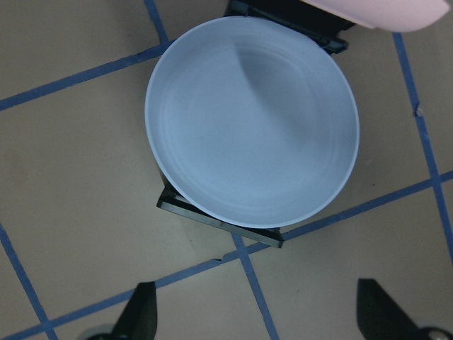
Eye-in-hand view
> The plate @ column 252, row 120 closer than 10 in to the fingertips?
yes
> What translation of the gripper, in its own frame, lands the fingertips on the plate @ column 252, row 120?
right 0.5 in / up 3.6 in / forward 7.3 in
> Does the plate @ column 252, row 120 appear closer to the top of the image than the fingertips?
yes
